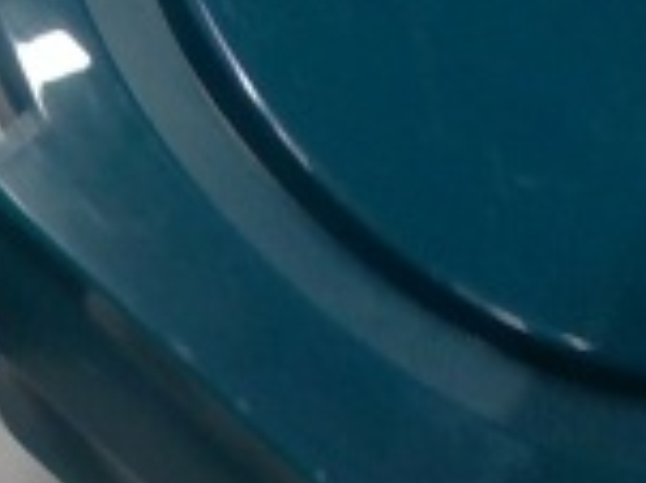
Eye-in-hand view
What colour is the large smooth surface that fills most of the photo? Dark teal
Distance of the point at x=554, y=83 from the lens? 10.0 centimeters
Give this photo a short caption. Close-up of a glossy curved surface
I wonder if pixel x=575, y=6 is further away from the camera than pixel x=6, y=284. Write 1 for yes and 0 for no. 1
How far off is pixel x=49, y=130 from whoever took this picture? 6.6 centimeters
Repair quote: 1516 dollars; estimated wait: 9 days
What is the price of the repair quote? The repair quote is 1516 dollars.
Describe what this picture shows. It is a blurry close-up of a smooth, shiny dark teal object with a curved, rounded ridge and a paler band running alongside it.
